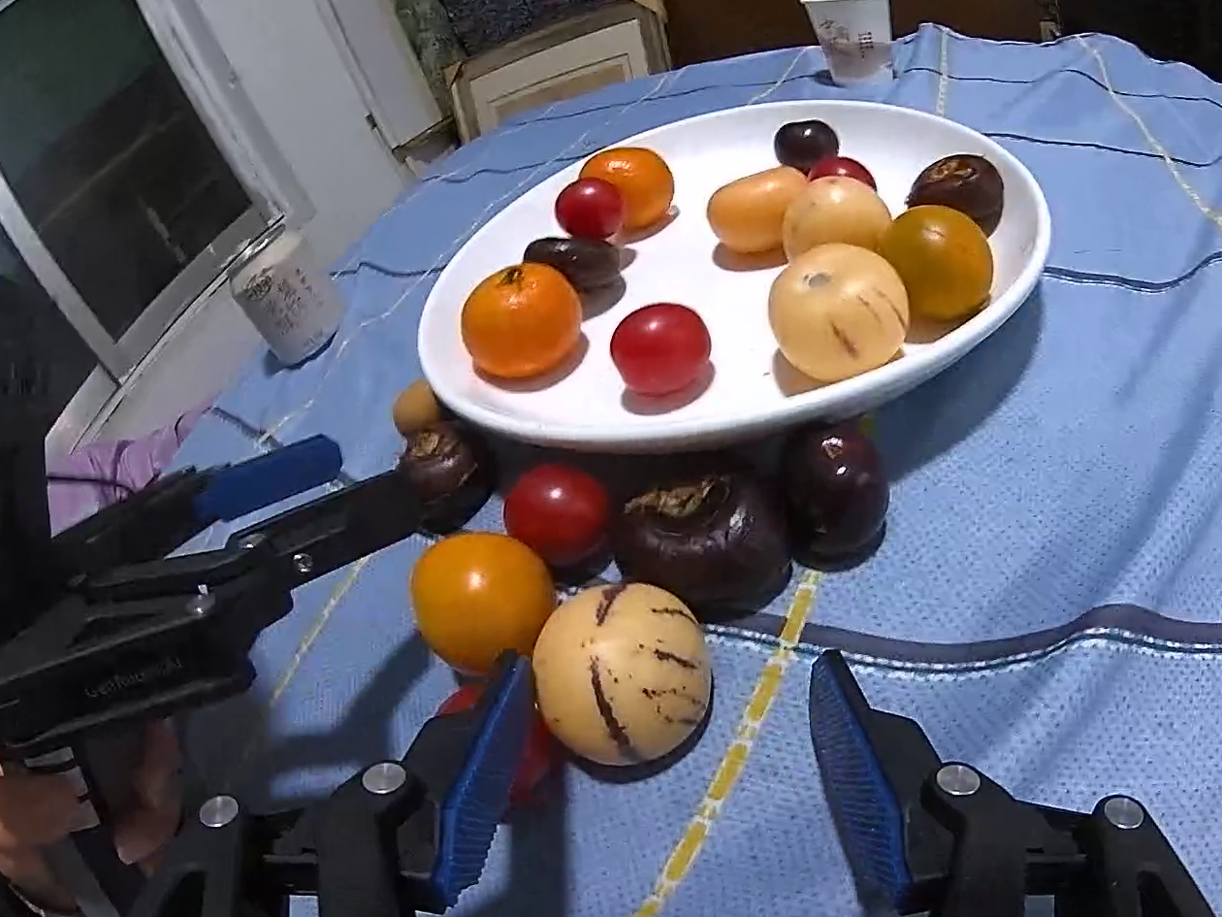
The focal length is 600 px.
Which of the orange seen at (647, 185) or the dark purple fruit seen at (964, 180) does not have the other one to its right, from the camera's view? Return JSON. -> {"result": "the dark purple fruit"}
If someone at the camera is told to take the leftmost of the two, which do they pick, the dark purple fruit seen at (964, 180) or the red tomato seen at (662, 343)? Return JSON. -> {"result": "the red tomato"}
